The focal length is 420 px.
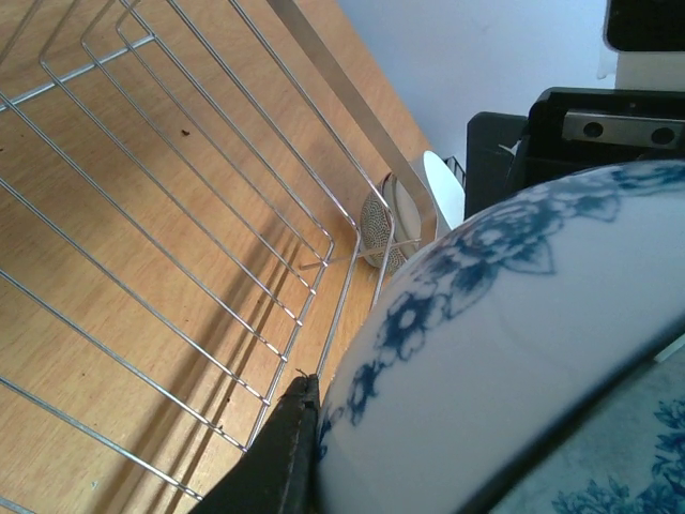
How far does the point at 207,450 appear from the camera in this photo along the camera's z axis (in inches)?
9.07

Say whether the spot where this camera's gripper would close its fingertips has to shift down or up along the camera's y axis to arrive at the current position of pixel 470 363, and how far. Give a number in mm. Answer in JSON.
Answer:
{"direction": "up", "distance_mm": 19}

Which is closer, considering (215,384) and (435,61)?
(215,384)

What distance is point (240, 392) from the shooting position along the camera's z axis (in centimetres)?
26.0

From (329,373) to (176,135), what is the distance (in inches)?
8.21

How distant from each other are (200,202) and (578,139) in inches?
8.96

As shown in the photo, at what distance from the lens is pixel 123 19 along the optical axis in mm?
286

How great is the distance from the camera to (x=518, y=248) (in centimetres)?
6.4

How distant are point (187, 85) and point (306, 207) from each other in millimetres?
138

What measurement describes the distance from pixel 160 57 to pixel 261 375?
24.0cm

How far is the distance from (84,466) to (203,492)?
6.4cm

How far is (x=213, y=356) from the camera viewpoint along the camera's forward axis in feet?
0.835

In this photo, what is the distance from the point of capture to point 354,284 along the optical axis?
399 mm

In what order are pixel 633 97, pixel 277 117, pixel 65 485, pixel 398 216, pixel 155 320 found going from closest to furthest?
pixel 633 97 → pixel 65 485 → pixel 155 320 → pixel 398 216 → pixel 277 117

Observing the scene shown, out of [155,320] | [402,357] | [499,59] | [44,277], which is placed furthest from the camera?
[499,59]

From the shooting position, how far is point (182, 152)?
0.290m

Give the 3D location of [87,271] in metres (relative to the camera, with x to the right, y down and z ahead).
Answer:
(-0.130, 0.009, 0.214)

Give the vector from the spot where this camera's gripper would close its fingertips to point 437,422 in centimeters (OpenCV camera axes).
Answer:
(1.2, -1.2, -4.0)

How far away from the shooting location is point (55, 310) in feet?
0.643

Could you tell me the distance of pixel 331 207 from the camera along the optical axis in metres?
0.413

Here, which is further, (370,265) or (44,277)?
(370,265)

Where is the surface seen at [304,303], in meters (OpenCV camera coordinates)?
(-0.028, 0.040, 0.336)

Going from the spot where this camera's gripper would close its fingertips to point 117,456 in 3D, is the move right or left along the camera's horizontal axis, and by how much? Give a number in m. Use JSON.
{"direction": "left", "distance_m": 0.105}

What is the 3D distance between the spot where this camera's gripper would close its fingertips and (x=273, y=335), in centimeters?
20.9

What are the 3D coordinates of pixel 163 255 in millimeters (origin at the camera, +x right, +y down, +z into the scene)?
(-106, 1, 252)

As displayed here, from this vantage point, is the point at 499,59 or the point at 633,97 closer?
the point at 633,97

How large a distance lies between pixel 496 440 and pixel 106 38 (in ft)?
1.074
